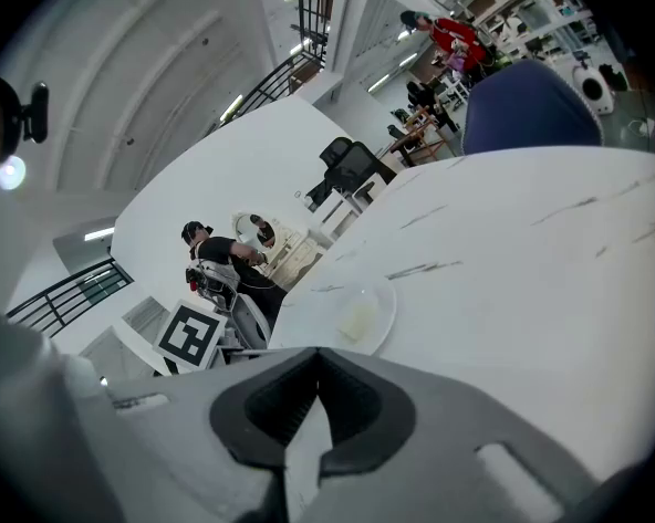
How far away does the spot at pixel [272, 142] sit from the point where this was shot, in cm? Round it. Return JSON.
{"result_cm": 168}
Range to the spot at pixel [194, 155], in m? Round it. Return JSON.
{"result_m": 1.61}
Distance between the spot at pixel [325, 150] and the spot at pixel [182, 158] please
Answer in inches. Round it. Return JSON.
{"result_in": 78}
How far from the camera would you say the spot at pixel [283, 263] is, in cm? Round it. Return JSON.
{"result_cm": 176}
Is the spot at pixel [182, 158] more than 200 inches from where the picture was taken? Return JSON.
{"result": false}
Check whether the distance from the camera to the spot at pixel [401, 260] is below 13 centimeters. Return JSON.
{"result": false}
